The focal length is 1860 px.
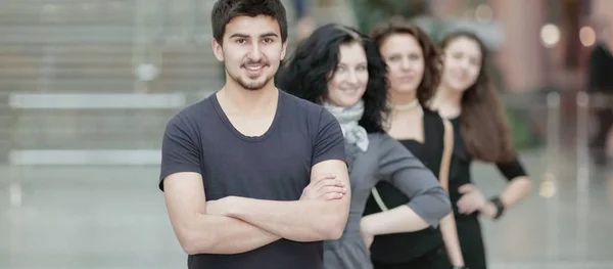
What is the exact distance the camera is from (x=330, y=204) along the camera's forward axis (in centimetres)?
433

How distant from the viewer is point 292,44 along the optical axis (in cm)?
2523

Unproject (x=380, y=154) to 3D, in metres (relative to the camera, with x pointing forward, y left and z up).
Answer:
(5.45, -0.22, -0.06)

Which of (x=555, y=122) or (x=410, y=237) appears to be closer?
(x=410, y=237)

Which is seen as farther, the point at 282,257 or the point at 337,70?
the point at 337,70

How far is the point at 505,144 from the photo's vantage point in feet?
25.0

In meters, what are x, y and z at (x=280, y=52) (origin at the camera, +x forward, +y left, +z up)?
(4.33, 0.06, 0.19)

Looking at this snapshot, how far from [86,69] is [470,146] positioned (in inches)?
738

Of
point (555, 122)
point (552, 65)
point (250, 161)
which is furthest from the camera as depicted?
point (552, 65)

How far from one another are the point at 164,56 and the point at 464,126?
18.7 m

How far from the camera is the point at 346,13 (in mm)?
29191

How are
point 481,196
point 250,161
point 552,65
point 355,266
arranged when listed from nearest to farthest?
point 250,161, point 355,266, point 481,196, point 552,65

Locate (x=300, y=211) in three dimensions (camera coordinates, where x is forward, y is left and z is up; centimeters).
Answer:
(422, 1, -17)

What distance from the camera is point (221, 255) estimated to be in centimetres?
427

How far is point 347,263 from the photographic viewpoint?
514 centimetres

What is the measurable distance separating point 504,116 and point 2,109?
621 inches

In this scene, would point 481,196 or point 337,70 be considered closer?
point 337,70

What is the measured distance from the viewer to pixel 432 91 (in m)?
6.77

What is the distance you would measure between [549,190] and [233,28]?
50.6 ft

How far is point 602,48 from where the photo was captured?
82.4 ft

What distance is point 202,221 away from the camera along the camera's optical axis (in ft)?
13.7

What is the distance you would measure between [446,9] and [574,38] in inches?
364

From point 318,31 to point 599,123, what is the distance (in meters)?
19.6
